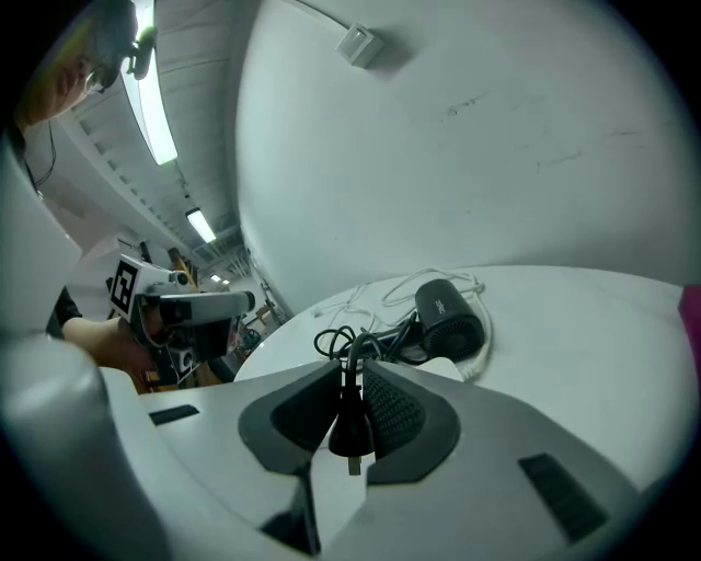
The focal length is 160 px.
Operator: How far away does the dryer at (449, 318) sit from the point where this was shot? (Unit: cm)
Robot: around 16.2 centimetres
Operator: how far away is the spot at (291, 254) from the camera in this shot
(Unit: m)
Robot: around 1.233 metres
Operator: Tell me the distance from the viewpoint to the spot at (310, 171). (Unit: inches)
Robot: around 22.0 inches
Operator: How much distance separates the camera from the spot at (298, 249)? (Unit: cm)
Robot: around 107.0 centimetres
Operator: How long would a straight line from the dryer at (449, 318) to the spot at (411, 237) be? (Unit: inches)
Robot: around 12.2 inches
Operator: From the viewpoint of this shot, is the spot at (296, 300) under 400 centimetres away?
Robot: yes
